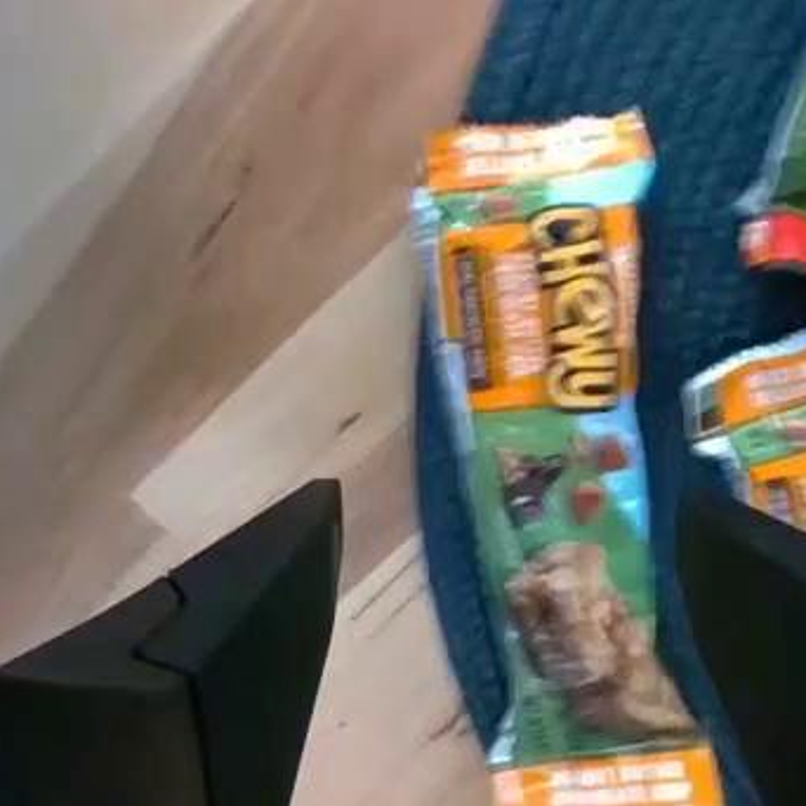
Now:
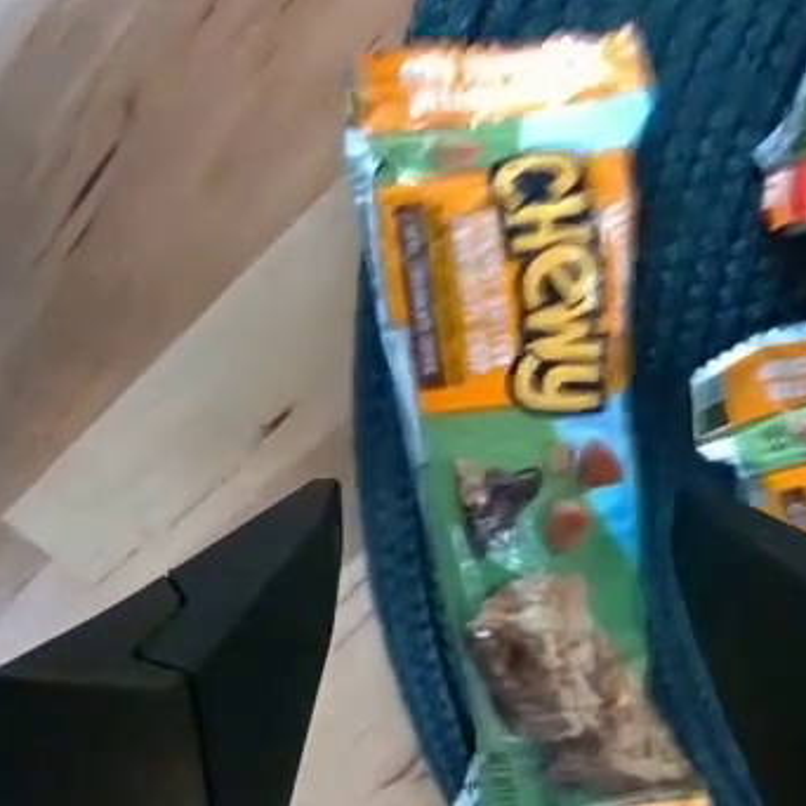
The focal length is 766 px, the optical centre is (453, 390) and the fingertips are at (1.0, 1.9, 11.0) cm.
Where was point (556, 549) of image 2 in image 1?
[578, 522]
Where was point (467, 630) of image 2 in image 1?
[506, 590]
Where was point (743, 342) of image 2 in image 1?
[733, 356]
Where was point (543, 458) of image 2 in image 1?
[568, 446]
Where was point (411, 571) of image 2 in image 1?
[458, 545]
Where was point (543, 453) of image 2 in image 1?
[568, 442]
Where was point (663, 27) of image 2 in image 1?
[662, 107]
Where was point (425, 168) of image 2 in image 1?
[477, 217]
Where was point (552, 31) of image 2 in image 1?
[574, 113]
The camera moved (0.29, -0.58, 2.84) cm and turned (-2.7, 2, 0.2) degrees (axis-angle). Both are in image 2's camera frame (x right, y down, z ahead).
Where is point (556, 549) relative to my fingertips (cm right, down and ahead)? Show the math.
In image 1: (578, 522)
Lens distortion: small
With the camera's turn undone = (578, 522) rotated by (2.7, -2, -0.2) degrees = (550, 484)
Disparity in y = 484 − 549 = -65 px
Pixels from centre = 484 − 390 = 94 px
Depth = (focal length × move down − pixels from centre × move ahead) ÷ disparity = (766 × (-0.58) − 94 × 2.84) ÷ (-65) = (-444.28 − 266.96) ÷ (-65) = -711.24 ÷ (-65) = 10.9 cm
Right of the camera = (x − centre x) × depth ÷ focal length = (556 − 453) × 10.9 ÷ 766 = 1.5 cm
Down from the camera = (y − centre y) × depth ÷ focal length = (549 − 390) × 10.9 ÷ 766 = 2.3 cm
From the fingertips = (right, down, depth) − fingertips = (1.5, 2.3, 10.9) − (1.0, 1.9, 11.0) = (0.5, 0.4, -0.1) cm
Is that point where the fingertips would close? yes
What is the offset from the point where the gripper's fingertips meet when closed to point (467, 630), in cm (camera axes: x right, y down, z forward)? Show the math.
In image 1: (506, 590)
Lens distortion: small
With the camera's turn undone = (506, 590) rotated by (2.7, -2, -0.2) degrees = (479, 551)
Disparity in y = 551 − 630 = -79 px
Pixels from centre = 551 − 390 = 161 px
Depth = (focal length × move down − pixels from centre × move ahead) ÷ disparity = (766 × (-0.58) − 161 × 2.84) ÷ (-79) = (-444.28 − 457.24) ÷ (-79) = -901.52 ÷ (-79) = 11.4 cm
Right of the camera = (x − centre x) × depth ÷ focal length = (467 − 453) × 11.4 ÷ 766 = 0.2 cm
Down from the camera = (y − centre y) × depth ÷ focal length = (630 − 390) × 11.4 ÷ 766 = 3.6 cm
From the fingertips = (right, down, depth) − fingertips = (0.2, 3.6, 11.4) − (1.0, 1.9, 11.0) = (-0.8, 1.7, 0.4) cm
Is that point where the fingertips would close? maybe
